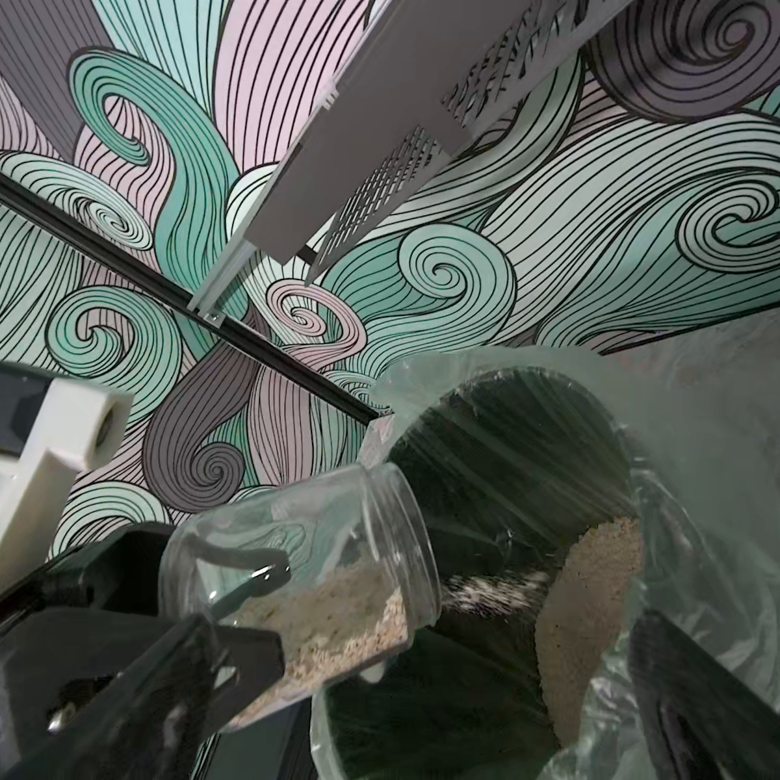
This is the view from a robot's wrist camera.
If I tell the robot to shift its gripper rightward in the camera frame, will that help it reach the tilted jar at (310,541)? -> No
Suppose the tilted jar at (310,541) is slid to the right in the camera's view while the gripper stays still. Relative to the gripper, is the tilted jar at (310,541) moving toward it or away from it? -> Toward it
